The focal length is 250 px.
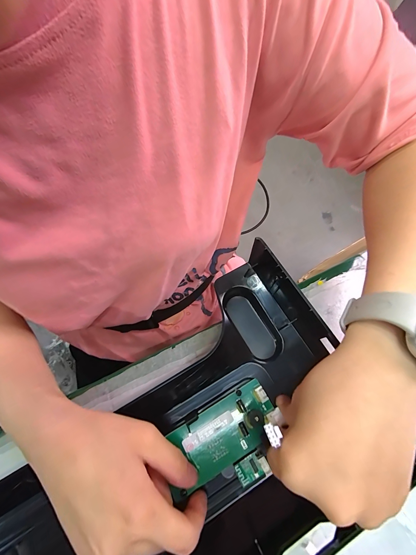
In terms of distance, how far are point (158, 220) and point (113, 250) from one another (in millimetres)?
45

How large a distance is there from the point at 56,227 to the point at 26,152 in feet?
0.166

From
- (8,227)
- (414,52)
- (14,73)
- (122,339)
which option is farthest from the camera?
(122,339)

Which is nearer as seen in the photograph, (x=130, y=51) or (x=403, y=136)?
(x=130, y=51)

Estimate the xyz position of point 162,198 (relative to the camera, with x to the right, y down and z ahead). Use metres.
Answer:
(-0.034, -0.059, 0.187)

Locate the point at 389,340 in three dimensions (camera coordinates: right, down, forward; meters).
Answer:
(0.106, 0.037, 0.145)

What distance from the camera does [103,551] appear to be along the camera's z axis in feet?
0.488

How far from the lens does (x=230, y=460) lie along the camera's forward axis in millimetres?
212

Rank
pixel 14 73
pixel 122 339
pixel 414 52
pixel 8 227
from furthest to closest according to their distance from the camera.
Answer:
1. pixel 122 339
2. pixel 414 52
3. pixel 8 227
4. pixel 14 73

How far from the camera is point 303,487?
13.2cm

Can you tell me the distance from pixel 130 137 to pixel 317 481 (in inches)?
8.64

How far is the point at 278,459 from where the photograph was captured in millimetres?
145

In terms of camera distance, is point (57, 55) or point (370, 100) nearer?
point (57, 55)

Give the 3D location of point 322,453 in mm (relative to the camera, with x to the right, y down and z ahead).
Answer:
(62, 94, 134)

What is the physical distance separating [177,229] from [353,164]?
0.579ft

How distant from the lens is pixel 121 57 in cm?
12.8

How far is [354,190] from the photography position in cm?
122.8

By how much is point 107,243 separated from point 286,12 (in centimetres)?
18.6

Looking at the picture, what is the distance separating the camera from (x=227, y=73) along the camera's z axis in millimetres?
153

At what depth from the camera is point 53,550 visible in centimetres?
19.9

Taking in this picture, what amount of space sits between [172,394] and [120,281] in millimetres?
127

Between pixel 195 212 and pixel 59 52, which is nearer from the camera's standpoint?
pixel 59 52

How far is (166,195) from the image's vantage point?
186mm
